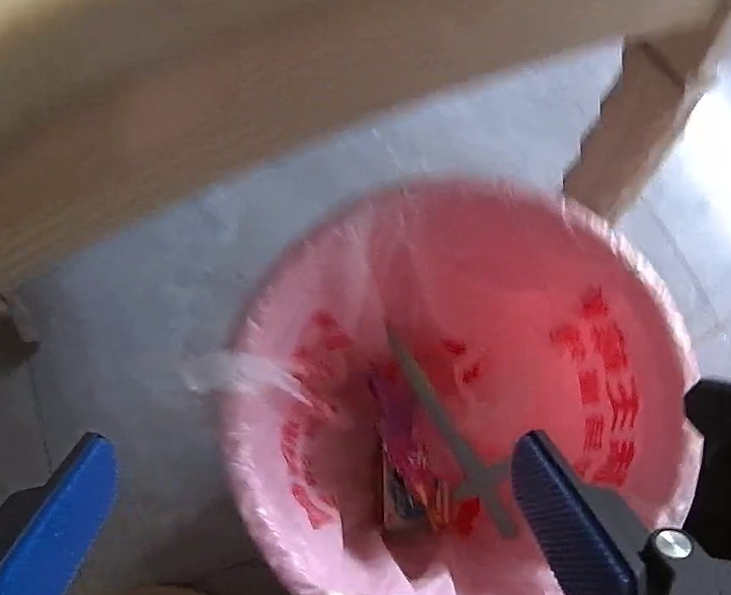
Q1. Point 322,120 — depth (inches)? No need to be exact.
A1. Its depth is about 8 inches.

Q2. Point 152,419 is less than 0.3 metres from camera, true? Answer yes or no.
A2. no

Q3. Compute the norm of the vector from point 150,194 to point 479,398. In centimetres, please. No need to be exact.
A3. 29 centimetres or so.

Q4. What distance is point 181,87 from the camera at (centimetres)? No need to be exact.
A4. 13 centimetres from the camera.

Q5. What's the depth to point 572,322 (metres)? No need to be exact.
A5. Maybe 0.33 metres.

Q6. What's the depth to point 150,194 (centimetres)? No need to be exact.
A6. About 18 centimetres from the camera.

